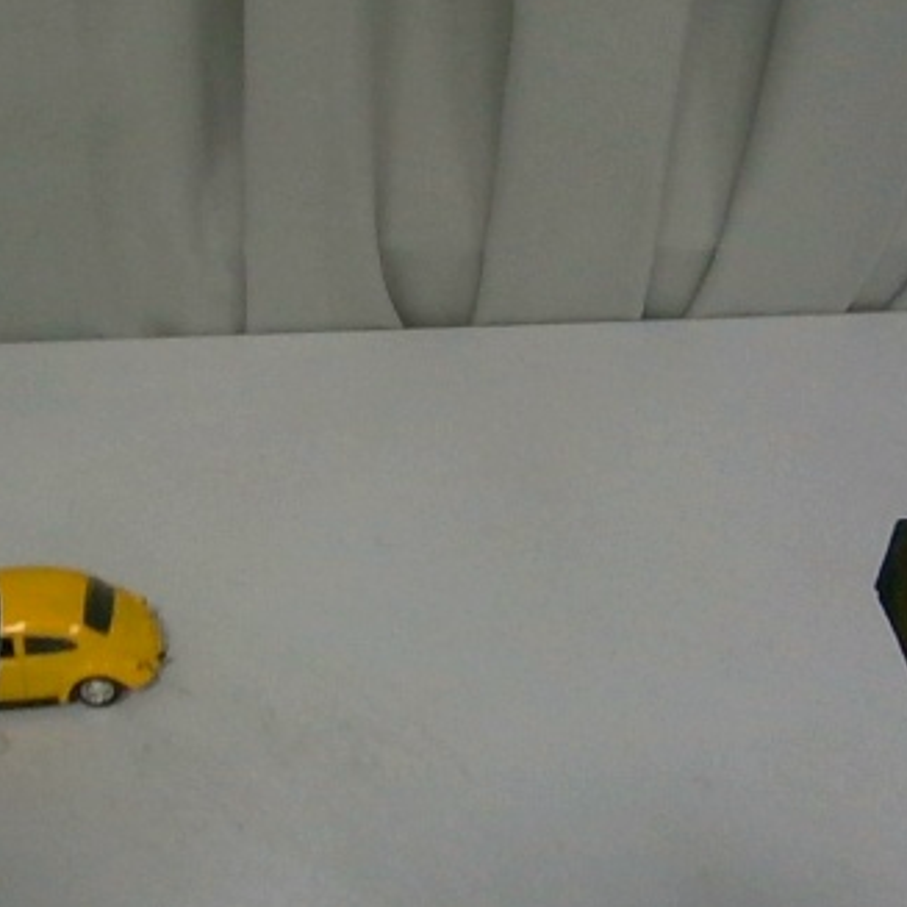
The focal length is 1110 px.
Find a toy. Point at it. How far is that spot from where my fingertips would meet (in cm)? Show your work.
Where the fingertips would meet: pixel (390, 561), depth ~ 10.0 cm
Toy: pixel (79, 636), depth ~ 37.4 cm
Ahead = object depth - fingertip depth = 37.4 - 10.0 = 27.4 cm
Right of the fingertips ~ -8.4 cm
Down from the fingertips ~ 8.7 cm
Straight-line distance = sqrt(ahead**2 + right**2 + down**2) = sqrt(27.4**2 + (-8.4)**2 + 8.7**2) = 30.0 cm
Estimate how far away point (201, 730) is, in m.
0.398
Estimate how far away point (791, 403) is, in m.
0.576
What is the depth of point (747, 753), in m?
0.387
